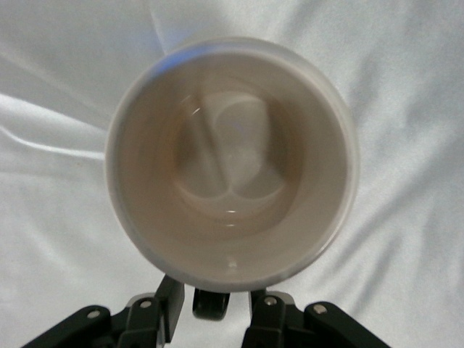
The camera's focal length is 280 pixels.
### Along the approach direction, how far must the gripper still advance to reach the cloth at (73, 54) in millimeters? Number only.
24

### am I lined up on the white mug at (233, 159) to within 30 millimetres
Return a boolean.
False

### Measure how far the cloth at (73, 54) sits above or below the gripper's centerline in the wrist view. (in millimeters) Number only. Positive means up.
+132

